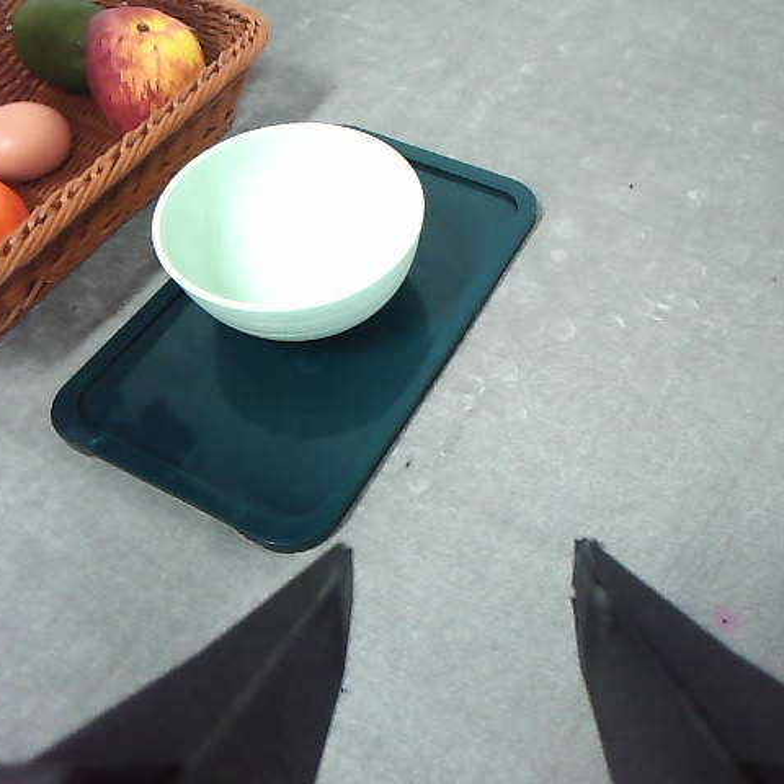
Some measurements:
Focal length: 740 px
Estimate the distance that separates the egg at (18, 139) and the tray at (267, 433).
Answer: 24.2 centimeters.
Give your best guess for how wide the bowl at (288, 227) is.
Answer: 13.0 centimeters.
How far apart are the green fruit at (48, 28) and the bowl at (288, 227) in real space, point to point?
Answer: 21.8 centimeters.
